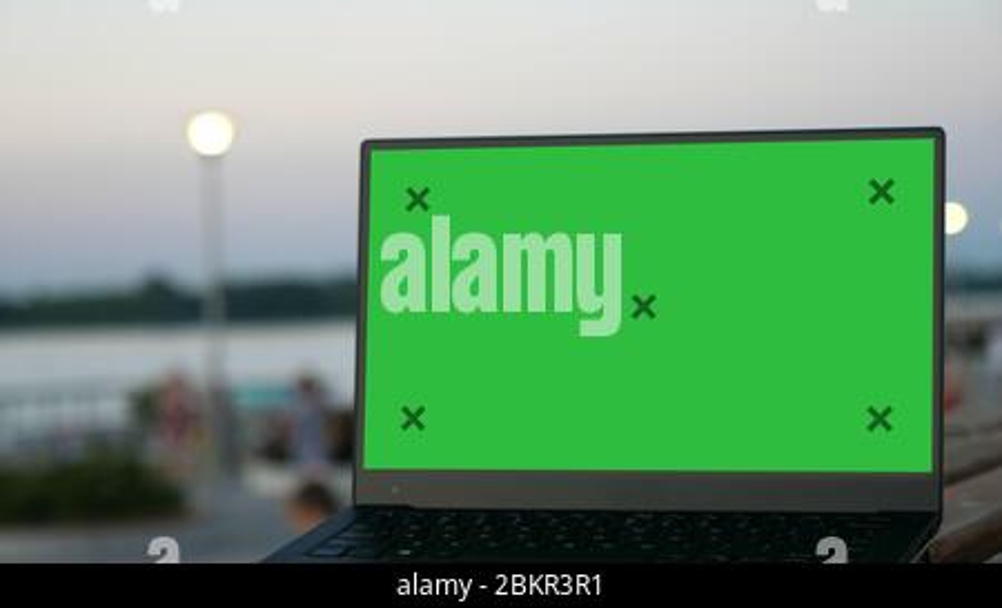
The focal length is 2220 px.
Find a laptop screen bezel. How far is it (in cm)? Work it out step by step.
Location: (649, 484)
Endpoints: (359, 408), (942, 368)
Apparent size = √((942 − 359)² + (408 − 368)²) = 584 px
Physical size ≈ 31.2 cm
Depth = focal length × physical size ÷ apparent size = 2220 × 31.2 ÷ 584 = 118.6 cm
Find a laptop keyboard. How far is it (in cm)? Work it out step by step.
Location: (595, 535)
Endpoints: (310, 553), (885, 535)
Apparent size = √((885 − 310)² + (553 − 535)²) = 575 px
Physical size ≈ 29.3 cm
Depth = focal length × physical size ÷ apparent size = 2220 × 29.3 ÷ 575 = 113.1 cm
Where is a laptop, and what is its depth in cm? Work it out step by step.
Location: (644, 348)
Endpoints: (357, 375), (938, 328)
Apparent size = √((938 − 357)² + (375 − 328)²) = 583 px
Physical size ≈ 31.0 cm
Depth = focal length × physical size ÷ apparent size = 2220 × 31.0 ÷ 583 = 118.0 cm
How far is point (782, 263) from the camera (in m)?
1.18
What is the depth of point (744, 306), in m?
1.18
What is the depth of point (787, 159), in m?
1.18
